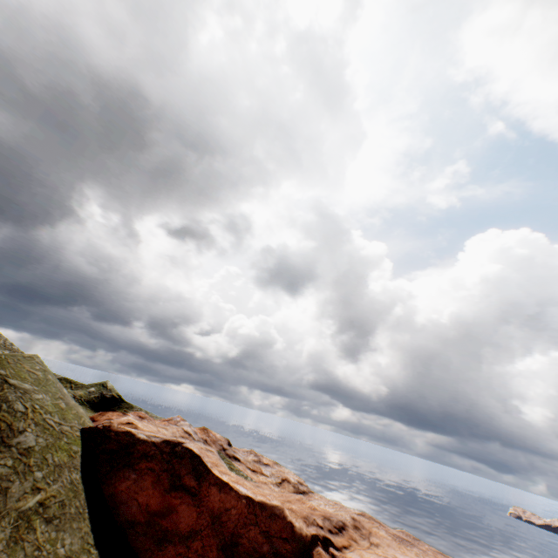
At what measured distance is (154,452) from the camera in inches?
1029

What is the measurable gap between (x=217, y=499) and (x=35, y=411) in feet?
56.1

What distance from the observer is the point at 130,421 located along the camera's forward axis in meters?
29.1

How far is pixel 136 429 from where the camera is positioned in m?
28.2

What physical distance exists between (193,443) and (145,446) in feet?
37.5

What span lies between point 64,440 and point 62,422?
1863mm

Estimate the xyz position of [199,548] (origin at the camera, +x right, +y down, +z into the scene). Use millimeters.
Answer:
(-6384, 21595, 22328)

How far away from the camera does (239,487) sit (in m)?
26.6

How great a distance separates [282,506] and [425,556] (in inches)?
960

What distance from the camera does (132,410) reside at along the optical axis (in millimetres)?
43719

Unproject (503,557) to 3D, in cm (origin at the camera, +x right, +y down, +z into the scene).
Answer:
(6050, 7507, 7519)

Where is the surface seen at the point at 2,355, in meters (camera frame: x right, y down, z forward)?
(-25.33, 6.98, 25.53)

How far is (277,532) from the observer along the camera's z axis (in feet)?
88.7

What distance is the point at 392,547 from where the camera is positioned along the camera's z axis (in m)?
35.6

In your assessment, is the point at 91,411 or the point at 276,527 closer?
the point at 276,527

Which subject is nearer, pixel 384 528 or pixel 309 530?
pixel 309 530

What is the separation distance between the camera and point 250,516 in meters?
25.9

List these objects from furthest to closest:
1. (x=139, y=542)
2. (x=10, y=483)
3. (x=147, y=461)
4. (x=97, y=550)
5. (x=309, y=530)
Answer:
(x=309, y=530) > (x=147, y=461) > (x=139, y=542) > (x=97, y=550) > (x=10, y=483)

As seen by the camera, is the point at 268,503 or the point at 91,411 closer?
the point at 268,503

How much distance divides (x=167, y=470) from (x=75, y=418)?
1003 centimetres

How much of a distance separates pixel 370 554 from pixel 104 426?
3293 cm

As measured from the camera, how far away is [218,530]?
23.8 m

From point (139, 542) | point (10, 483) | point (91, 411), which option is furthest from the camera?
point (91, 411)
